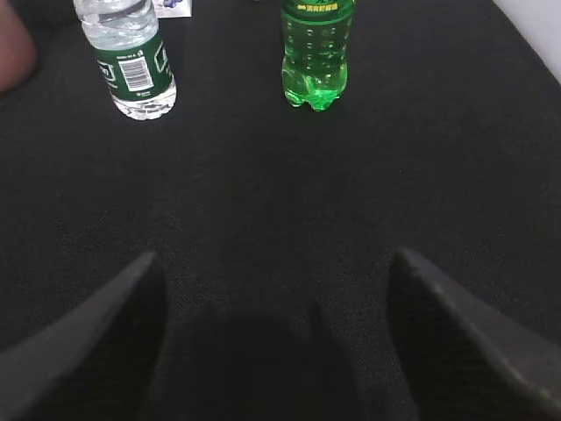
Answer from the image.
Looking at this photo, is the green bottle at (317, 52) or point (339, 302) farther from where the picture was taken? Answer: The green bottle at (317, 52).
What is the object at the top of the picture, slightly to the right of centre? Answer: A green plastic bottle
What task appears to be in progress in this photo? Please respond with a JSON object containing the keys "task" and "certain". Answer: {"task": "possibly approaching or picking up a bottle from a dark surface", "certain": false}
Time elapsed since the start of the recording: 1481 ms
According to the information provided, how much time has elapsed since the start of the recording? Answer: 1481 ms
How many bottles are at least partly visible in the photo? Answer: Two bottles
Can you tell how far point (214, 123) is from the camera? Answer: Approx. 408 mm.
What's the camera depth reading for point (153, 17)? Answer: Approx. 339 mm.
